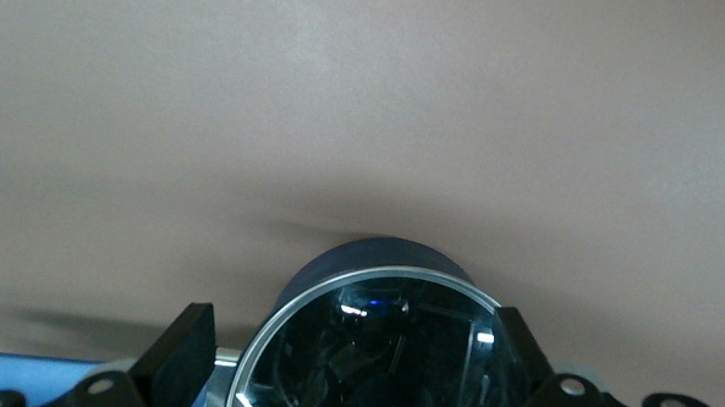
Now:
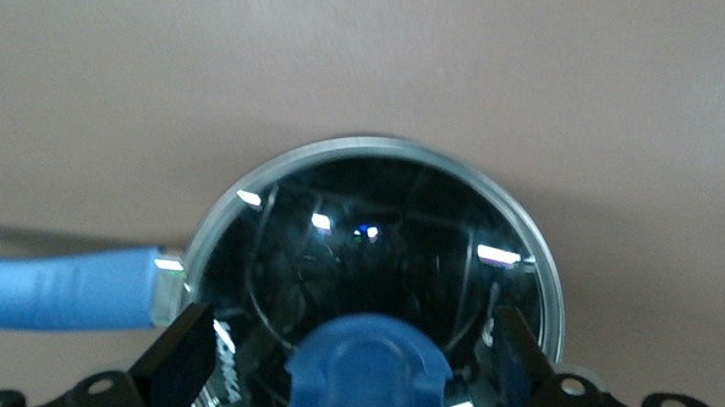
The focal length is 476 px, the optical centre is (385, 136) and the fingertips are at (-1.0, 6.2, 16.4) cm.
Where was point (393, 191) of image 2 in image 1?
[405, 287]
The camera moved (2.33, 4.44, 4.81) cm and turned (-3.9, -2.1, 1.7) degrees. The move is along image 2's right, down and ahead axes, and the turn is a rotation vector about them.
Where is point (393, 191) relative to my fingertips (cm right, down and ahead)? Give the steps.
Same point in image 1: (405, 287)
Lens distortion: small
Corrected for the turn = (405, 287) rotated by (3.9, 2.1, -1.7) degrees = (426, 251)
Disparity in y = 251 - 191 = 60 px
Pixels from centre = 251 - 136 = 115 px
Depth = (focal length · move down - pixels from centre · move ahead) / disparity = (476 · 4.44 - 115 · 4.81) / 60 = (2113.44 - 553.15) / 60 = 1560.29 / 60 = 26.0 cm
Right of the camera = (x - centre x) · depth / focal length = (393 - 385) · 26.0 / 476 = 0.4 cm
Down from the camera = (y - centre y) · depth / focal length = (191 - 136) · 26.0 / 476 = 3.0 cm
From the fingertips = (right, down, depth) - fingertips = (0.4, 3.0, 26.0) - (-1.0, 6.2, 16.4) = (1.4, -3.2, 9.6) cm
If I closed now, would that point be between the fingertips? no
